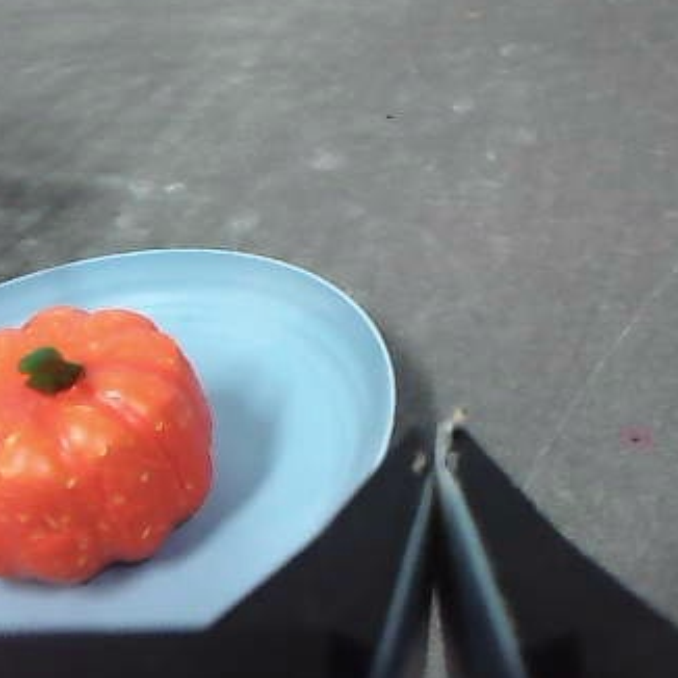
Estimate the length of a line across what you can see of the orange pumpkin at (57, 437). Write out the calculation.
True span: about 7.3 cm
Endpoints: (16, 328), (107, 565)
Apparent span = sqrt((107 - 16)^2 + (565 - 328)^2) = 254 px
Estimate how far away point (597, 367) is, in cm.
32.4
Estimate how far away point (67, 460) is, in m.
0.238
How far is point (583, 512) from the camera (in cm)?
27.2
